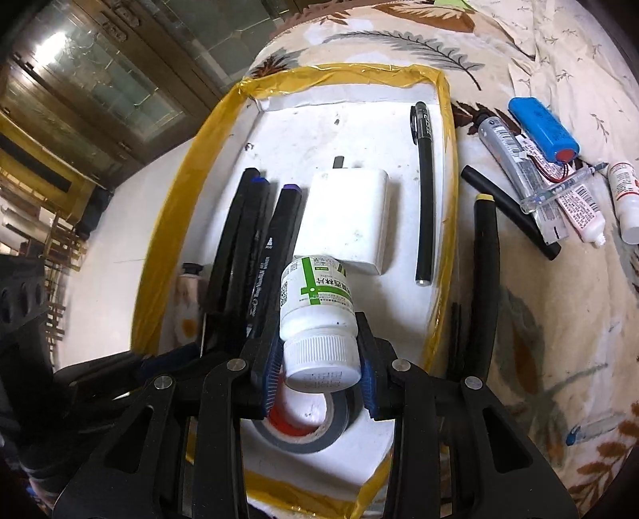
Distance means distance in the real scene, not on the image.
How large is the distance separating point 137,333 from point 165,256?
64mm

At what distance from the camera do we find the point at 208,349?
13.6cm

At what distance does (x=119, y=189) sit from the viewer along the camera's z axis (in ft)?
5.319

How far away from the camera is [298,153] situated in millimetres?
184

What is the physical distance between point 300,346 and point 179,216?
0.149 m

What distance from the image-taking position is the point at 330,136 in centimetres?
17.8

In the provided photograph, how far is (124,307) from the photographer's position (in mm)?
987

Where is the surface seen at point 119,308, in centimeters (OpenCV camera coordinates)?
(-107.8, 25.0, 101.1)

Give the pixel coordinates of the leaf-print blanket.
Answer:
(540, 319)

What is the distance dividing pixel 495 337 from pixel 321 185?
13.0 cm

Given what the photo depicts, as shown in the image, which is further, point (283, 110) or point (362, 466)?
point (283, 110)

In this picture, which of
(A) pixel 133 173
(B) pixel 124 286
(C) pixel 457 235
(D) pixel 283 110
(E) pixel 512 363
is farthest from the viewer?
(A) pixel 133 173

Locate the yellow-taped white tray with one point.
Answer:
[443,132]

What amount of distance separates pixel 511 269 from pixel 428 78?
0.139 m

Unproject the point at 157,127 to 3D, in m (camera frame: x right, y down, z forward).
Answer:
(-0.989, -0.835, 1.127)

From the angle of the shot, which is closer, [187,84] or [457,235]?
[457,235]

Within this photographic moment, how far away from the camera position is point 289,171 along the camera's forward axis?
182 millimetres

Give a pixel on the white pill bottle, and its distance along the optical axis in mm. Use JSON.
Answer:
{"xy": [317, 303], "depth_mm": 95}

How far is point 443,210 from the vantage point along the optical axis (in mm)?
129

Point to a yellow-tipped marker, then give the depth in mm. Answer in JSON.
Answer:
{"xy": [484, 279], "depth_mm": 106}

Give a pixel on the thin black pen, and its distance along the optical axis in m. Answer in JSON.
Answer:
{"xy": [424, 192], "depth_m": 0.132}

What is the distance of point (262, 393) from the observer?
0.070 metres

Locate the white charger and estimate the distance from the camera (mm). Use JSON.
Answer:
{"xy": [345, 216], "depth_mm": 124}
